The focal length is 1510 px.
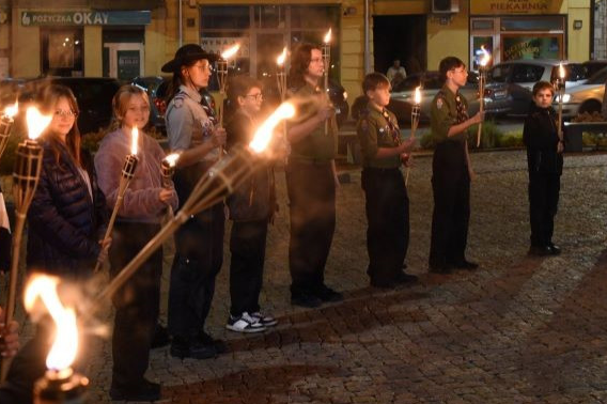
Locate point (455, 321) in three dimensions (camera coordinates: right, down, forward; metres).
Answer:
(1.08, 0.84, 10.65)

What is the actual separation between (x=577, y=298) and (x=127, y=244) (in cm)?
426

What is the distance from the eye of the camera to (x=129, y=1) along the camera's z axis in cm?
4564

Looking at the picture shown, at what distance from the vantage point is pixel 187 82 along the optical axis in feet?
31.1

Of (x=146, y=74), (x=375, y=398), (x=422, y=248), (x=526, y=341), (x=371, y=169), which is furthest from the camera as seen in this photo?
(x=146, y=74)

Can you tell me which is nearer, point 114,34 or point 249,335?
point 249,335

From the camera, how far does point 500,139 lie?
27.1m

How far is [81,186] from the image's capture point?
7.77 meters

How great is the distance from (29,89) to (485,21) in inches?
1595

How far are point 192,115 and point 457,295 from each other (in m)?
3.24

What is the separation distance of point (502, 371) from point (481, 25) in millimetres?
38916

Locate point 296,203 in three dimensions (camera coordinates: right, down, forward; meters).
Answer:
(-0.05, 0.01, 11.42)

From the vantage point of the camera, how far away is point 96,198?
8.13m

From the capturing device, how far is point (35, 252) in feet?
25.6

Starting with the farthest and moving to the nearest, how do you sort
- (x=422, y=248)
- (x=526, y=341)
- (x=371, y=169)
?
(x=422, y=248), (x=371, y=169), (x=526, y=341)

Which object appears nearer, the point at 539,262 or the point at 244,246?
the point at 244,246

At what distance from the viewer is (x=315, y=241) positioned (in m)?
11.5

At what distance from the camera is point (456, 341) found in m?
9.91

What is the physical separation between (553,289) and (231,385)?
3993 millimetres

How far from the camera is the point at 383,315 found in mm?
10922

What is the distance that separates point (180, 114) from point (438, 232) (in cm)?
404

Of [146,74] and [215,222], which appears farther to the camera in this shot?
[146,74]

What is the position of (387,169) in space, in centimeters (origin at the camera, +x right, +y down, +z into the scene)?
(67, -26, 1202)
